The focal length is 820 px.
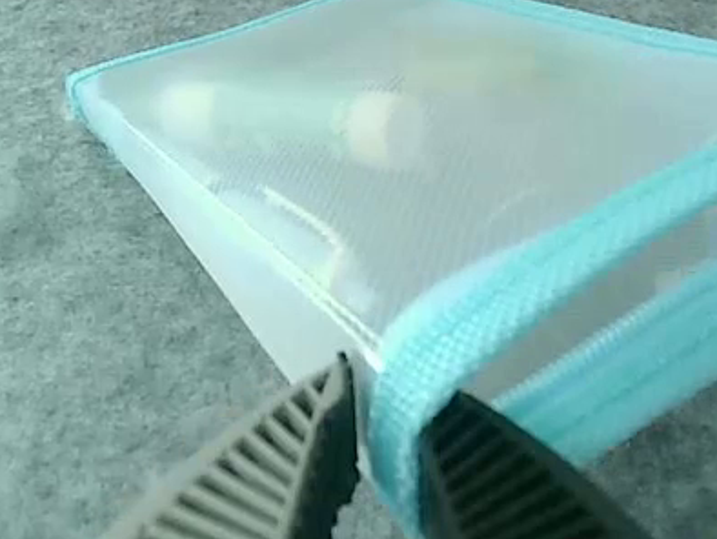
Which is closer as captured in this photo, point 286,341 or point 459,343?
point 459,343

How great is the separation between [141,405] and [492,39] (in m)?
0.134

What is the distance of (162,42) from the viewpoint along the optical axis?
289 mm

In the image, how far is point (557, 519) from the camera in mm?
90

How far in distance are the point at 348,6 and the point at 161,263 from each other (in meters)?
0.103

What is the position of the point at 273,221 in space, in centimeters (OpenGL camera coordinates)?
(-1.6, 0.9, -16.3)

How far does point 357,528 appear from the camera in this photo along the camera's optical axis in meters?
0.191

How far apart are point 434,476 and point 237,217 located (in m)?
0.080

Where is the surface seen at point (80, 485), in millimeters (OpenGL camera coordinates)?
(-64, -50, -202)

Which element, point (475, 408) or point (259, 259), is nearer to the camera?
point (475, 408)

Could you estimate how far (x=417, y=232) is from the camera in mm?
148

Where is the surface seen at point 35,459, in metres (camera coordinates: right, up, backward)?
(-0.076, -0.045, -0.207)

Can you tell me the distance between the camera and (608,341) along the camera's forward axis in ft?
0.434

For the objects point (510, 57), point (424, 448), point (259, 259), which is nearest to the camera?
point (424, 448)

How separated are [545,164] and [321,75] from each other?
3.41 inches

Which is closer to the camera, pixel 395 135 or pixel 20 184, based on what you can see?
pixel 395 135

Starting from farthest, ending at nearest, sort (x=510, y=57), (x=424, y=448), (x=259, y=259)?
(x=510, y=57) → (x=259, y=259) → (x=424, y=448)

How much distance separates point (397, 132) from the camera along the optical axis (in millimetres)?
184

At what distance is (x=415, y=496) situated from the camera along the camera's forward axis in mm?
117

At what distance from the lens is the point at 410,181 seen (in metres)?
0.164

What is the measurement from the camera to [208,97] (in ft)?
0.718

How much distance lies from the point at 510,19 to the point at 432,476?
0.551ft

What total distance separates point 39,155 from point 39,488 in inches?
4.19
